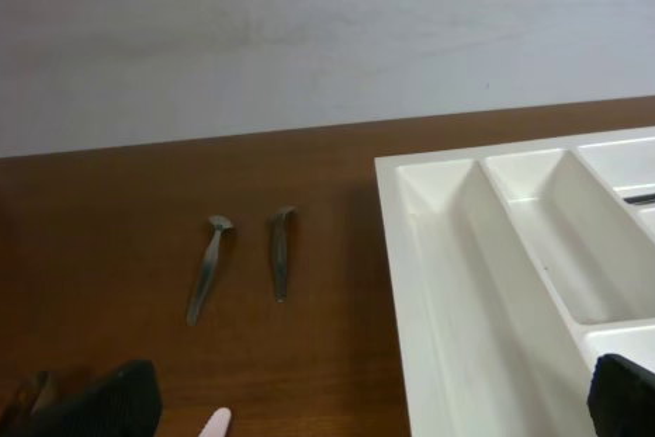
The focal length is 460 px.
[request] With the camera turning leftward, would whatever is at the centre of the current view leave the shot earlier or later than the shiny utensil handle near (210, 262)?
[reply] earlier
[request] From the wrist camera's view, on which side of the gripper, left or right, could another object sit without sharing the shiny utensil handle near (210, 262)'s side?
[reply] right
